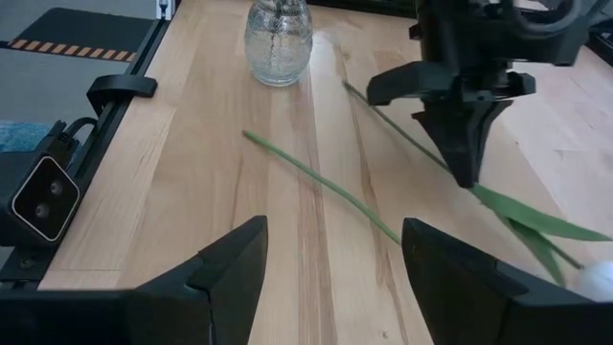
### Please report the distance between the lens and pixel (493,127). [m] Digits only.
0.366

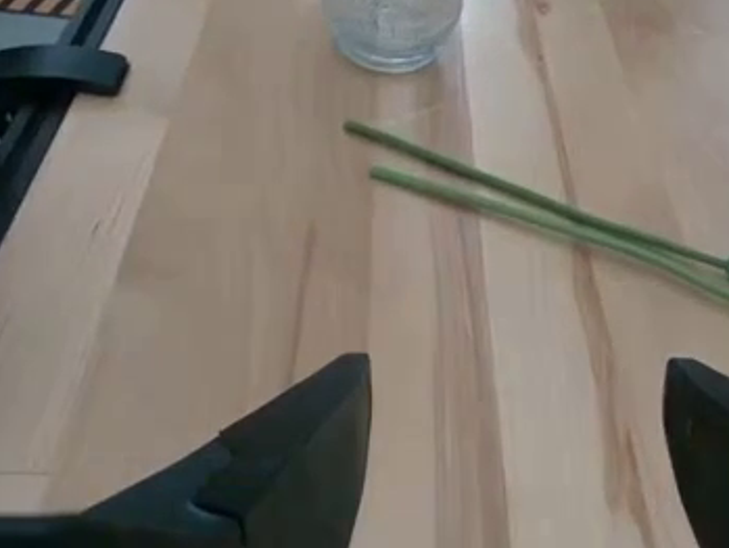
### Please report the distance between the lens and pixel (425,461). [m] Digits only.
0.224

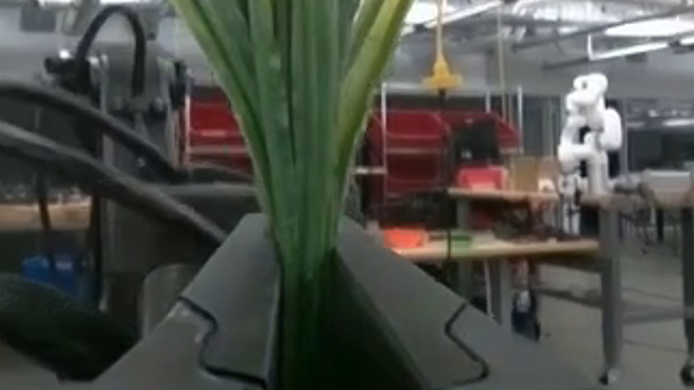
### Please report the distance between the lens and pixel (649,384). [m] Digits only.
3.626

